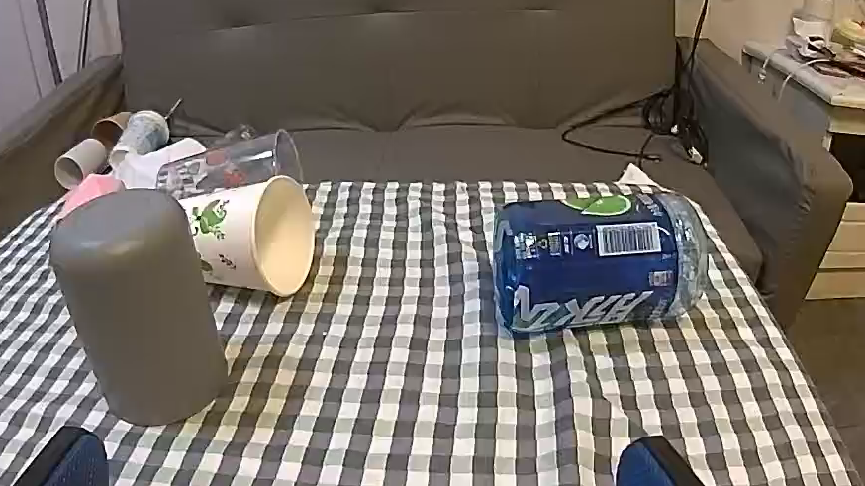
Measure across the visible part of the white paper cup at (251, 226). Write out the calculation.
True size ~ 6.2 cm
Edges: (242, 187), (266, 290)
Apparent size = sqrt((266 - 242)**2 + (290 - 187)**2) = 106 px
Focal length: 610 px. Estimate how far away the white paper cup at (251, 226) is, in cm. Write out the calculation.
Depth = focal length * true size / apparent size = 610 * 6.2 / 106 = 35.7 cm
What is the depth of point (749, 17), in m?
1.097
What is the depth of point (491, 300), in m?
0.350
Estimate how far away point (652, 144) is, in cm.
102.3
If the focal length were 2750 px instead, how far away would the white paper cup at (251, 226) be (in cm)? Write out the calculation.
Depth = focal length * true size / apparent size = 2750 * 6.2 / 106 = 160.8 cm
